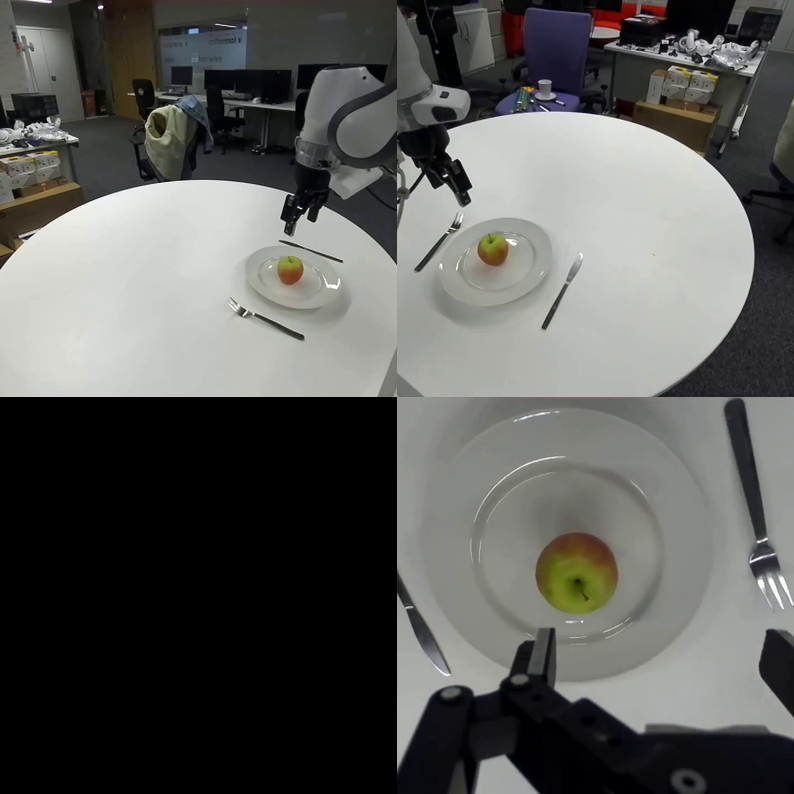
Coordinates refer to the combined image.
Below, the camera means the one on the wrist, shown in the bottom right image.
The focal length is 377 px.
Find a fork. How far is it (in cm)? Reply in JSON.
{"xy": [750, 491], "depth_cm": 32.2}
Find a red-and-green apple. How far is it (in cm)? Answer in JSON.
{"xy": [577, 573], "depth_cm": 28.6}
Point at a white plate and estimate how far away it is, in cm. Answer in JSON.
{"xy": [682, 516], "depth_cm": 32.0}
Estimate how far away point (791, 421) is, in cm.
30.3
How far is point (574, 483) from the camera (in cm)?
32.1
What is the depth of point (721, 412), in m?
0.30
